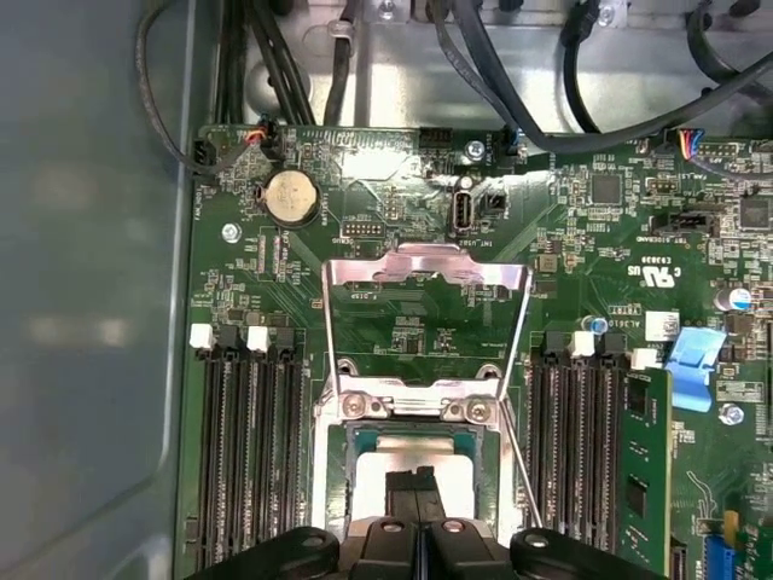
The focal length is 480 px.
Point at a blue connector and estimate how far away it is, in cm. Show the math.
Location: (691, 363)
Endpoints: (683, 407), (701, 327)
Apparent size = √((701 - 683)² + (407 - 327)²) = 82 px
Real size ≈ 3.0 cm
Depth = focal length · real size / apparent size = 480 · 3.0 / 82 = 17.6 cm
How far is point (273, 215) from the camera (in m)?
0.18
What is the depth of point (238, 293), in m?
0.19
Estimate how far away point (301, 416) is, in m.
0.18
